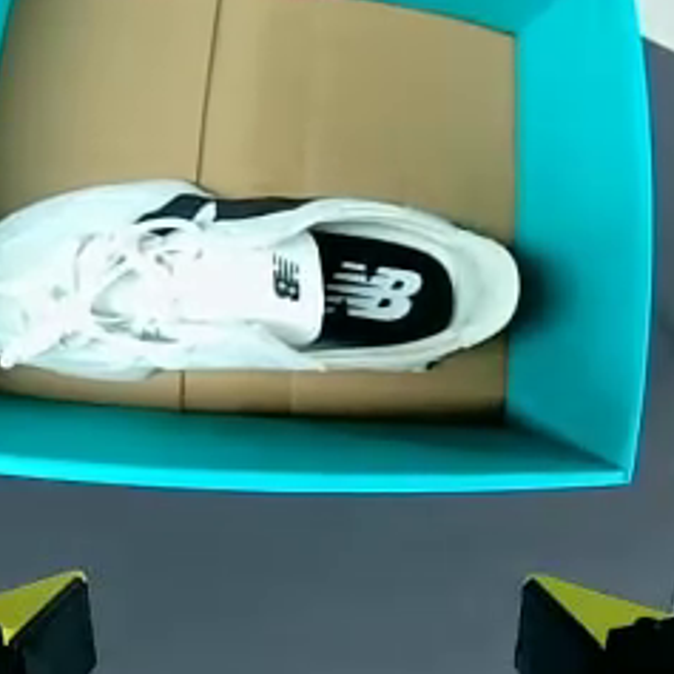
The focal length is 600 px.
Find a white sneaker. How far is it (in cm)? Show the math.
Location: (123, 280)
Edge pixels: (234, 200), (239, 368)
Size in pixels = sqrt((239 - 234)^2 + (368 - 200)^2) = 168 px
Real size: about 7.9 cm
Distance = focal length * real size / size in pixels = 600 * 7.9 / 168 = 28.2 cm
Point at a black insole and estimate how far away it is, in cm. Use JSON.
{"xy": [388, 291], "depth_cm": 31.8}
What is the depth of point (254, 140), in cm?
34.8
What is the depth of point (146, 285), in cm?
26.5
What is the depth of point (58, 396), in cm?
34.3
